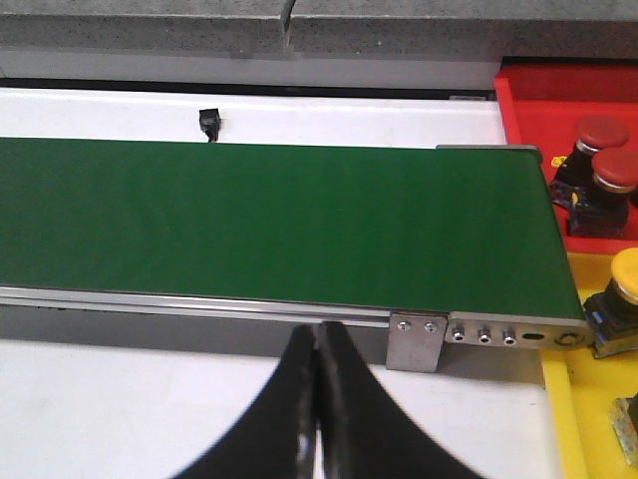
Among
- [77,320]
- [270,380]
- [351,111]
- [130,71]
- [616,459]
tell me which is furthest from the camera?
[130,71]

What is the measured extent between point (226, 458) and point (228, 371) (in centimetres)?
29.2

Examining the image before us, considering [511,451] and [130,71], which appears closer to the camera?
[511,451]

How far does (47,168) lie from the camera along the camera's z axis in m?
0.388

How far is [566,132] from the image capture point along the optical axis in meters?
0.493

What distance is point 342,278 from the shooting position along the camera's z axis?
0.303 metres

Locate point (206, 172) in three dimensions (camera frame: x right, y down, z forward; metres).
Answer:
(-0.089, -0.044, 0.376)

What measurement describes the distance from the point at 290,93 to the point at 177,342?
32.8 centimetres

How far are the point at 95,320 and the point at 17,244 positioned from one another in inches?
3.10

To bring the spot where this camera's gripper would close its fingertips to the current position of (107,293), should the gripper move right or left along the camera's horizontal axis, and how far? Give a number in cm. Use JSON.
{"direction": "left", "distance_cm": 13.5}

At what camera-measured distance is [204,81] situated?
22.69 inches

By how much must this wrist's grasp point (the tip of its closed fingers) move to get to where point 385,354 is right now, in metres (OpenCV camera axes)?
(0.042, 0.053, 0.211)

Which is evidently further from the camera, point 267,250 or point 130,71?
point 130,71

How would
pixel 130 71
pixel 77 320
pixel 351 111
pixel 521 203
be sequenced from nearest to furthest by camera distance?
pixel 521 203 < pixel 77 320 < pixel 351 111 < pixel 130 71

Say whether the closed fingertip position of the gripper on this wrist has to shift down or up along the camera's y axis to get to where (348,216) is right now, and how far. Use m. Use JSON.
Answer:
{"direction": "up", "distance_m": 0.041}

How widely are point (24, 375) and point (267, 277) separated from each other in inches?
7.71

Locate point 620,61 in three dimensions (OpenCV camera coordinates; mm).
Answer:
(297, -167, 490)

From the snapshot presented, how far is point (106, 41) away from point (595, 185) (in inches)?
19.69

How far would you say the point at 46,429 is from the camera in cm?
32.4

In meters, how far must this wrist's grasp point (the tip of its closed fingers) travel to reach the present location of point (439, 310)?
0.180

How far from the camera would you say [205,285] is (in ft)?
1.003

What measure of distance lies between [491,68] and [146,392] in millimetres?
442

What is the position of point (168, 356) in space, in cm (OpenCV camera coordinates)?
(-11.1, 9.2, 35.3)

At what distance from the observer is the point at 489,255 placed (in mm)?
309

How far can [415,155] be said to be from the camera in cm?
37.6

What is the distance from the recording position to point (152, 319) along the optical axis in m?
0.373

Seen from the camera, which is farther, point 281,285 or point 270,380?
point 281,285
